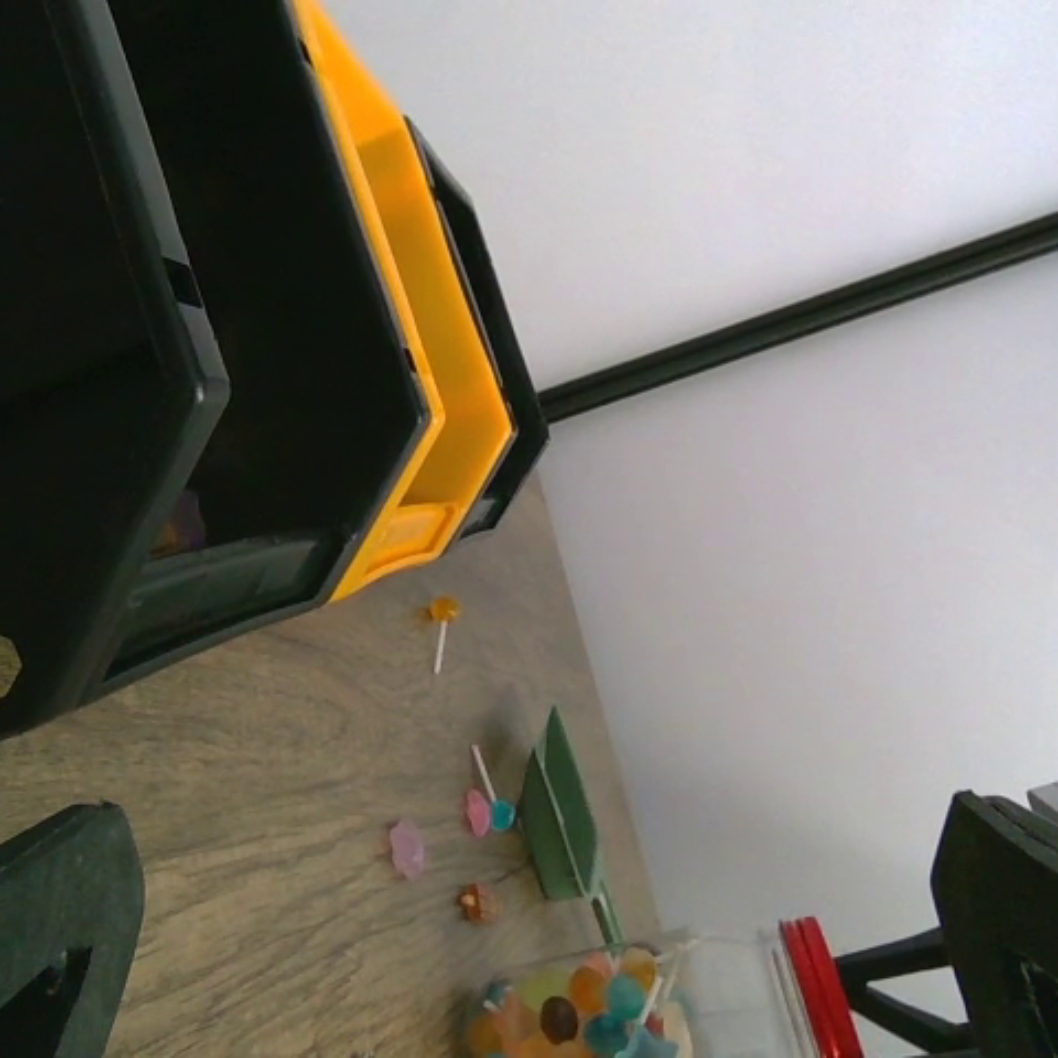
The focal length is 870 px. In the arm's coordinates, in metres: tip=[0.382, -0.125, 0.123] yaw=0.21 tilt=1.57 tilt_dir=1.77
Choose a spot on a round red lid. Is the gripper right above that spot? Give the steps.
Round red lid: pixel (818, 979)
Going straight down, the gripper lands: left of the picture
Offset right in the picture ~ 0.207 m
Offset up in the picture ~ 0.125 m
Picture right, in the arm's axes = (cos(yaw), sin(yaw)) = (cos(0.21), sin(0.21)) = (0.978, 0.208)
Picture up, in the arm's axes = (-sin(yaw), cos(yaw)) = (-0.208, 0.978)
Move = offset right * picture right + offset up * picture up = 0.207 * (0.978, 0.208) + 0.125 * (-0.208, 0.978) = (0.176, 0.165) m
Target = tip + move = (0.382, -0.125) + (0.176, 0.165) = (0.558, 0.040) m
Length of the move = sqrt(0.176**2 + 0.165**2) = 0.241 m
Lined up (within 0.02 m)? 0.241 >= 0.02, so no
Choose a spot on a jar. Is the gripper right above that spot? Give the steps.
Jar: pixel (682, 992)
Going straight down, the gripper lands: left of the picture
Offset right in the picture ~ 0.205 m
Offset up in the picture ~ 0.132 m
Picture right, in the arm's axes = (cos(yaw), sin(yaw)) = (cos(0.21), sin(0.21)) = (0.978, 0.208)
Picture up, in the arm's axes = (-sin(yaw), cos(yaw)) = (-0.208, 0.978)
Move = offset right * picture right + offset up * picture up = 0.205 * (0.978, 0.208) + 0.132 * (-0.208, 0.978) = (0.173, 0.172) m
Target = tip + move = (0.382, -0.125) + (0.173, 0.172) = (0.555, 0.047) m
Length of the move = sqrt(0.173**2 + 0.172**2) = 0.244 m
Lined up (within 0.02 m)? 0.244 >= 0.02, so no
